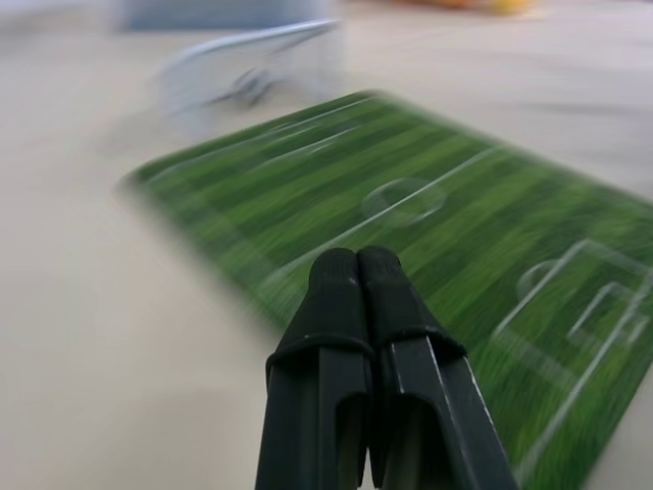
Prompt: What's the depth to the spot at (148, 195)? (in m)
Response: It's roughly 0.197 m from the lens.

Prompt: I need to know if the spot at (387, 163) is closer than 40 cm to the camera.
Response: yes

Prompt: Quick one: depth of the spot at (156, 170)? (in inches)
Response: It's about 8.5 in away.

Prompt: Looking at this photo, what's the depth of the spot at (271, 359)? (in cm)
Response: About 6.4 cm.

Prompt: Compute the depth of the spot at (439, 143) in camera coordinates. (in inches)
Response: That's 9.8 in.

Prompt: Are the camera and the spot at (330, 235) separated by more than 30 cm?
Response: no

